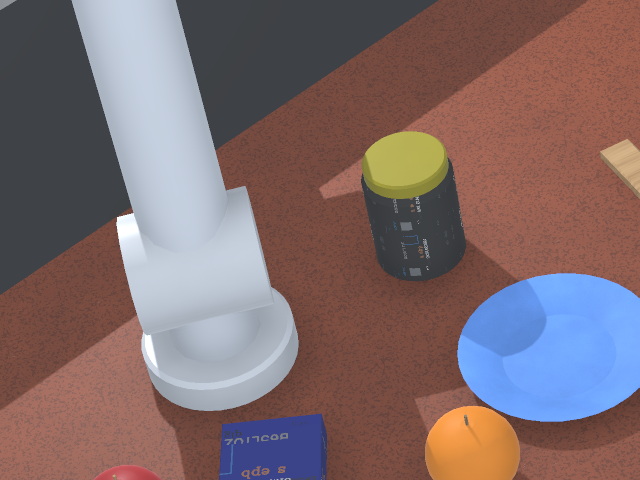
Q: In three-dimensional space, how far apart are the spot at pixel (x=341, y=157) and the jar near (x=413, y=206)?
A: 0.22 m
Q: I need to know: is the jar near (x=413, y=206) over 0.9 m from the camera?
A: Yes
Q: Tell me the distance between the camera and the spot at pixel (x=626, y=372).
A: 1.75 m
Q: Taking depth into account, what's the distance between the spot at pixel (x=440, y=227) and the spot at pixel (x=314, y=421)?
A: 0.22 m
